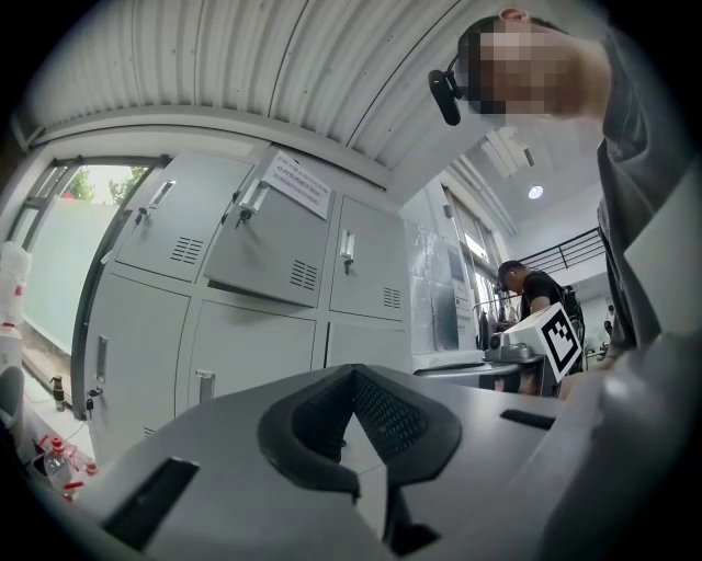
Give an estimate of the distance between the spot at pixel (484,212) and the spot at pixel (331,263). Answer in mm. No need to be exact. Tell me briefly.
5873 millimeters
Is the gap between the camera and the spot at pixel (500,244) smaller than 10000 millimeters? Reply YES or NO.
YES
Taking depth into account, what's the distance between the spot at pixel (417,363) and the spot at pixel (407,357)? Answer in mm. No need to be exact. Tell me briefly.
roughly 46 millimeters
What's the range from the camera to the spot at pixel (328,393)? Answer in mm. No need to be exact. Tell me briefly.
Looks like 79 millimeters.
